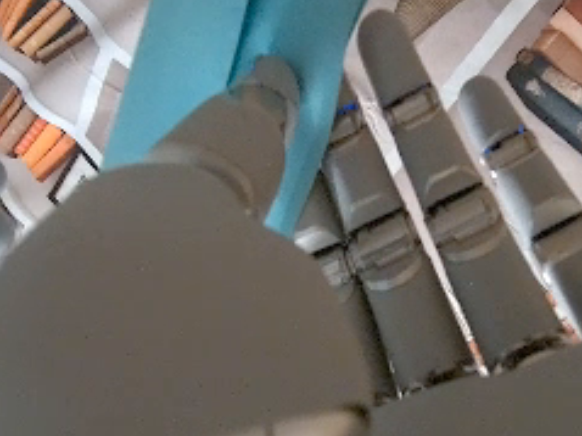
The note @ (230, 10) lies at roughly 5.3 inches from the camera.
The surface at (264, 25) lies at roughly 5.4 inches from the camera.
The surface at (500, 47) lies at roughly 19.0 inches from the camera.
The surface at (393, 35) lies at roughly 5.5 inches from the camera.
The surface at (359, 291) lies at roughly 5.0 inches from the camera.
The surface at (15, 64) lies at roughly 30.9 inches from the camera.
